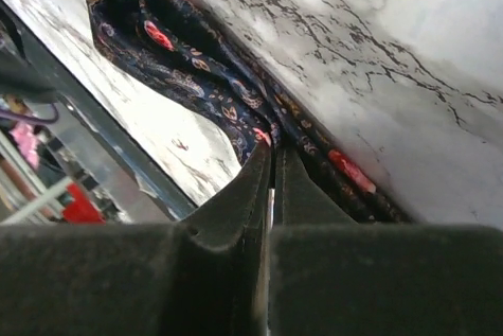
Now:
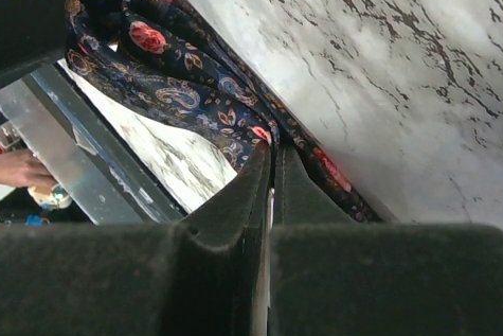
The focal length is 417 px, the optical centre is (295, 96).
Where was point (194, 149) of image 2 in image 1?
[210, 168]
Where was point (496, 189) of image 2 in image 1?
[385, 134]
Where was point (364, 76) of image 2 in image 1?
[273, 59]
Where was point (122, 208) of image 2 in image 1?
hidden
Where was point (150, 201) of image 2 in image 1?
hidden
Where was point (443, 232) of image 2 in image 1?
on the gripper
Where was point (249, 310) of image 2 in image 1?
on the gripper
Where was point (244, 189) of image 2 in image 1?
on the gripper
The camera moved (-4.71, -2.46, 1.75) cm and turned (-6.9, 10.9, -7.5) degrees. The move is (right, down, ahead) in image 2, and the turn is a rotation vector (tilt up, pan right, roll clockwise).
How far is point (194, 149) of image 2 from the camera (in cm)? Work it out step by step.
Same point in image 1: (210, 168)
Lens distortion: small
Without the rotation = (210, 168) rotated by (6.9, -10.9, 7.5) degrees = (119, 102)
Shift in x = 119 - 194 = -75 px
Pixels from centre = 119 - 295 = -176 px
Depth = (focal length * move right - pixels from centre * move ahead) / shift = (417 * (-4.71) - (-176) * 1.75) / (-75) = (-1964.07 - (-308)) / (-75) = -1656.07 / (-75) = 22.1 cm
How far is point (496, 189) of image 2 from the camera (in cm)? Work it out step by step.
Same point in image 1: (385, 134)
Lens distortion: small
Without the rotation = (385, 134) rotated by (6.9, -10.9, 7.5) degrees = (302, 89)
Shift in x = 302 - 496 = -194 px
Pixels from centre = 302 - 295 = 7 px
Depth = (focal length * move right - pixels from centre * move ahead) / shift = (417 * (-4.71) - 7 * 1.75) / (-194) = (-1964.07 - 12.25) / (-194) = -1976.32 / (-194) = 10.2 cm
